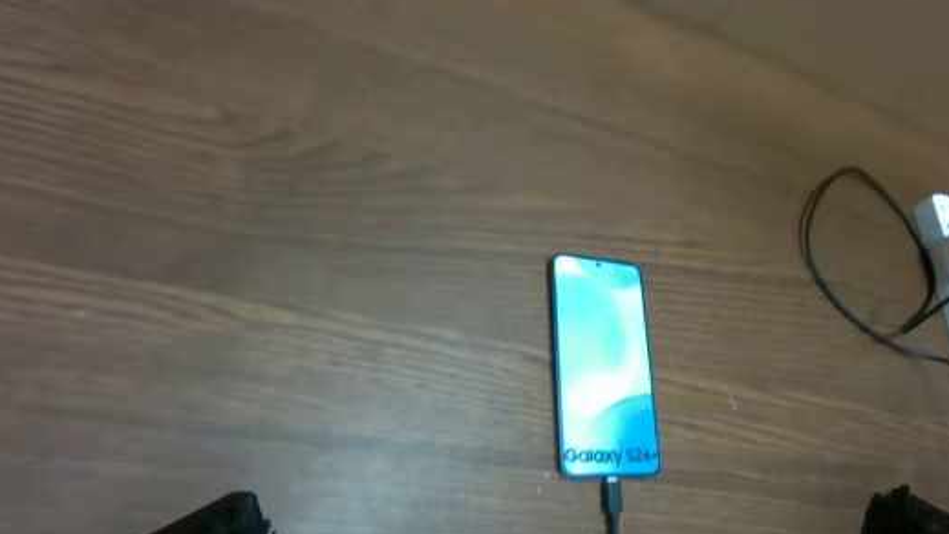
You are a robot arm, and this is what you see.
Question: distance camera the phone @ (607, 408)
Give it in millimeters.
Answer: 408 millimeters

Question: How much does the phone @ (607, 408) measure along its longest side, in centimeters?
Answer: 15.7 centimeters

